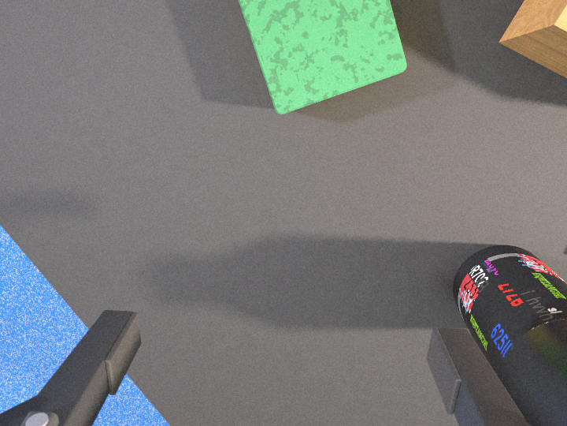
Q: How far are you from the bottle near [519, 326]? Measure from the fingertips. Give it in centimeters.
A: 11.8 cm
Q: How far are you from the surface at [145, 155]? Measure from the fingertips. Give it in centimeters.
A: 19.0 cm
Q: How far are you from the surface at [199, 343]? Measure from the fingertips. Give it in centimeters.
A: 19.8 cm
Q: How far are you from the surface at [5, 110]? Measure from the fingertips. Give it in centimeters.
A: 26.6 cm
